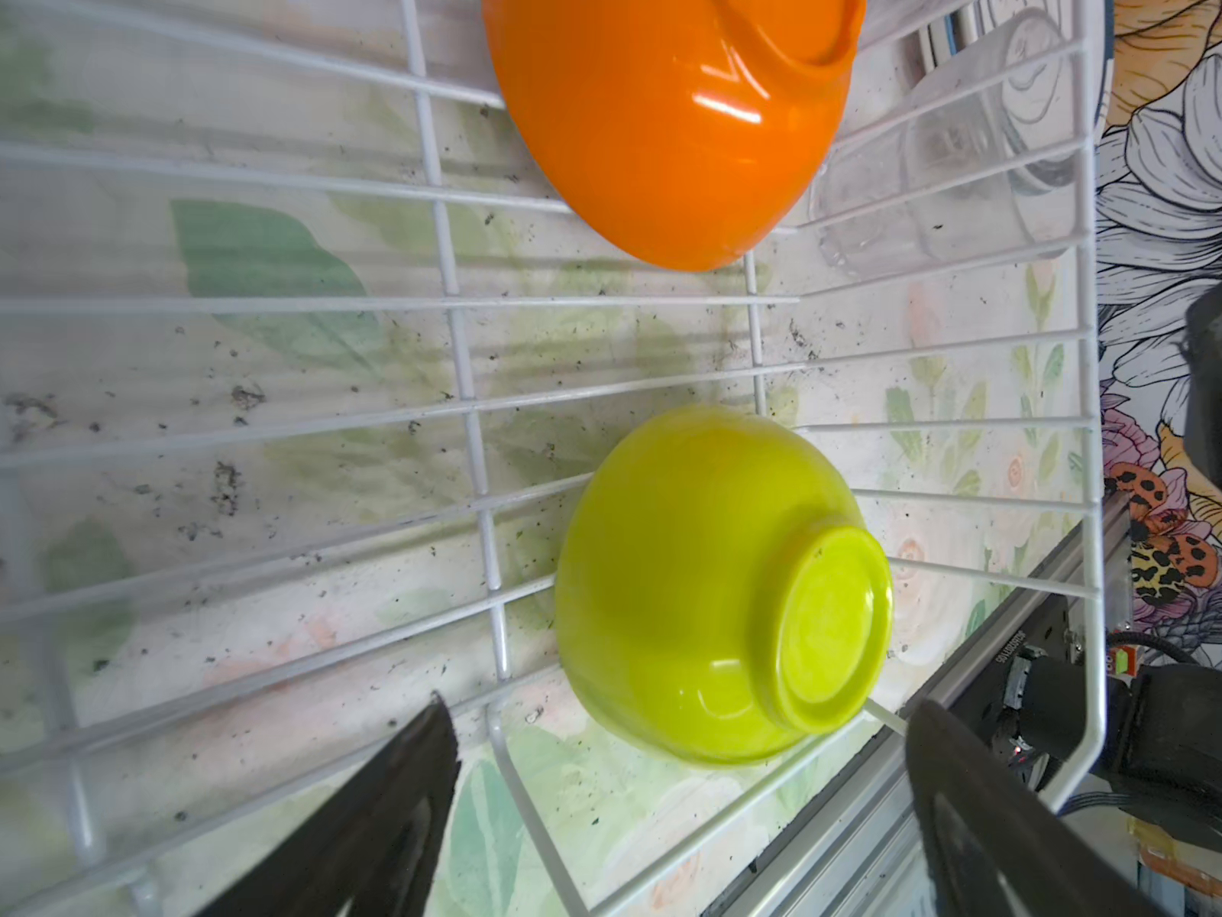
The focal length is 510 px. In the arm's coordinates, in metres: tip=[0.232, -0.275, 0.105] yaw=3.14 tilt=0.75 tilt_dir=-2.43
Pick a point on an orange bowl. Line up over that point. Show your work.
Orange bowl: at (667, 136)
Spot straight below the gripper: (550, 635)
Error right in the picture ≈ 0.018 m
Error up in the picture ≈ 0.122 m
Picture right, in the arm's axes = (cos(yaw), sin(yaw)) = (cos(3.14), sin(3.14)) = (-1.000, 0.002)
Picture up, in the arm's axes = (-sin(yaw), cos(yaw)) = (-0.002, -1.000)
Move = error right × picture right + error up × picture up = 0.018 × (-1.000, 0.002) + 0.122 × (-0.002, -1.000) = (-0.018, -0.122) m
Goal = tip + move = (0.232, -0.275) + (-0.018, -0.122) = (0.214, -0.397) m
Length of the move = √((-0.018)² + (-0.122)²) = 0.123 m
Already lined up (within 0.02 m)? 0.123 ≥ 0.02, so no
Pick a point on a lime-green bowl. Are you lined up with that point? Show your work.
Lime-green bowl: at (707, 588)
Spot straight below the gripper: (550, 635)
Error right in the picture ≈ 0.026 m
Error up in the picture ≈ 0.016 m
Picture right, in the arm's axes = (cos(yaw), sin(yaw)) = (cos(3.14), sin(3.14)) = (-1.000, 0.002)
Picture up, in the arm's axes = (-sin(yaw), cos(yaw)) = (-0.002, -1.000)
Move = error right × picture right + error up × picture up = 0.026 × (-1.000, 0.002) + 0.016 × (-0.002, -1.000) = (-0.026, -0.016) m
Goal = tip + move = (0.232, -0.275) + (-0.026, -0.016) = (0.206, -0.291) m
Length of the move = √((-0.026)² + (-0.016)²) = 0.031 m
Lined up (within 0.02 m)? 0.031 ≥ 0.02, so no
